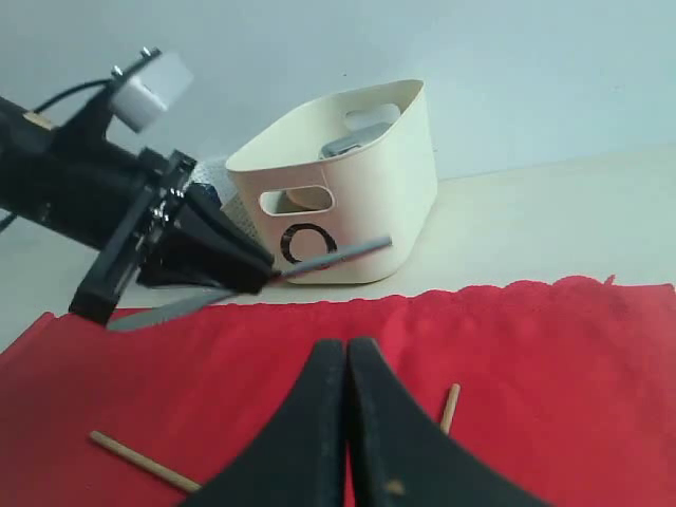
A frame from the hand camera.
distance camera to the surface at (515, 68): 60 cm.
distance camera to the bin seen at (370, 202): 49 cm.
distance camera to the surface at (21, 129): 27 cm.
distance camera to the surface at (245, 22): 65 cm.
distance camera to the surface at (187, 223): 29 cm.
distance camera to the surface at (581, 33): 57 cm.
